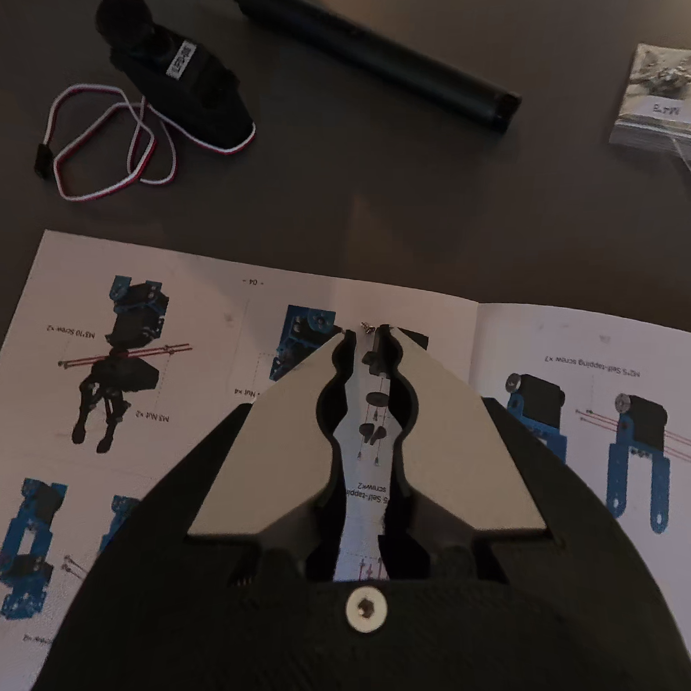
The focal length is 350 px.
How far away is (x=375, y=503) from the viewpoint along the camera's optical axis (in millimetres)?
142

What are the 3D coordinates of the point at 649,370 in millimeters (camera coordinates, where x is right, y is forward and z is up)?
(128, 137, -11)

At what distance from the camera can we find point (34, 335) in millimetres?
174

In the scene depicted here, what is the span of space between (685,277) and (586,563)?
16.9cm

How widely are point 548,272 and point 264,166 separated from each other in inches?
5.81

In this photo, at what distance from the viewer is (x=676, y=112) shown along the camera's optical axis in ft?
0.54

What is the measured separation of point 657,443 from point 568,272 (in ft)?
0.27

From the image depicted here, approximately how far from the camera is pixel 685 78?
0.17 meters

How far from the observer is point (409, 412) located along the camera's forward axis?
0.09 meters

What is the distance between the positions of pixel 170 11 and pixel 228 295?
168 mm

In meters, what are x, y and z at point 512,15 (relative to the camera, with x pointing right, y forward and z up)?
(0.092, 0.195, 0.178)

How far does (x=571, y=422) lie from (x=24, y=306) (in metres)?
0.25

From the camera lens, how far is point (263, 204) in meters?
0.18

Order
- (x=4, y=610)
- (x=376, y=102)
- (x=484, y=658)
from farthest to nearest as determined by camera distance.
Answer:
1. (x=376, y=102)
2. (x=4, y=610)
3. (x=484, y=658)

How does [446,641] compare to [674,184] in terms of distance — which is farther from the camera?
[674,184]

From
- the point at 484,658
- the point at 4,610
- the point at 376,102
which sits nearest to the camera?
the point at 484,658

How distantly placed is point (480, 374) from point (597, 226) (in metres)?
0.10

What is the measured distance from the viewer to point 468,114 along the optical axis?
176 mm

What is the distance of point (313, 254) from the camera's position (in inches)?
6.78

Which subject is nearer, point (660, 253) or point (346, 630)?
point (346, 630)

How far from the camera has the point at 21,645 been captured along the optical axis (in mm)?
144

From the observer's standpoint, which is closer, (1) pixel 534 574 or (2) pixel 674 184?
(1) pixel 534 574

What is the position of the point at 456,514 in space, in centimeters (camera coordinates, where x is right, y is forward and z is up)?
(2.1, 6.3, -3.2)
